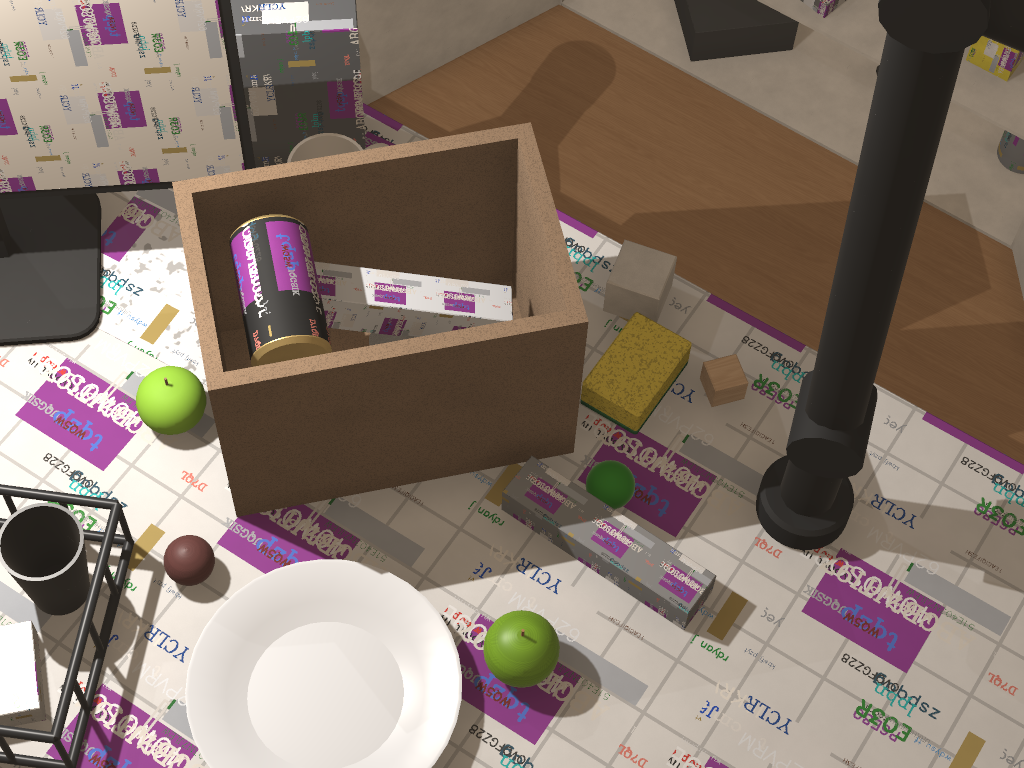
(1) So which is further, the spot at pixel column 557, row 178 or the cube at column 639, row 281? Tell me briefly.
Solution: The spot at pixel column 557, row 178 is deeper.
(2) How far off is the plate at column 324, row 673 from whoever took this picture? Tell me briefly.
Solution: That's 5.2 feet.
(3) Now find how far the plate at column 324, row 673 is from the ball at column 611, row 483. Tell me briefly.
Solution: Just about 1.0 feet.
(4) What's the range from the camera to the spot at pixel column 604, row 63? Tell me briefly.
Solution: It's about 10.1 feet away.
